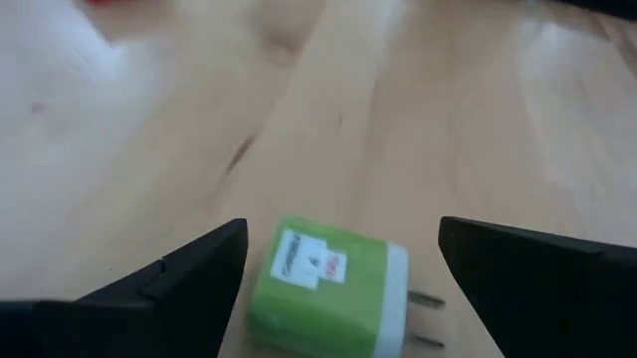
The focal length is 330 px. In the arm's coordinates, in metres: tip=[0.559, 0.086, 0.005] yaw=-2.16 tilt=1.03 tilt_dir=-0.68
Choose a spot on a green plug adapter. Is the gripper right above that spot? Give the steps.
Green plug adapter: pixel (326, 288)
Spot straight below the gripper: (339, 253)
Offset right in the image ≈ -0.010 m
Offset up in the image ≈ -0.025 m
Image right, in the arm's axes = (cos(yaw), sin(yaw)) = (cos(-2.16), sin(-2.16)) = (-0.556, -0.831)
Image up, in the arm's axes = (-sin(yaw), cos(yaw)) = (0.831, -0.556)
Move = offset right × image right + offset up × image up = -0.010 × (-0.556, -0.831) + (-0.025) × (0.831, -0.556) = (-0.015, 0.022) m
Goal = tip + move = (0.559, 0.086) + (-0.015, 0.022) = (0.544, 0.108) m
Length of the move = √((-0.015)² + 0.022²) = 0.027 m
Lined up (within 0.02 m)? 0.027 ≥ 0.02, so no
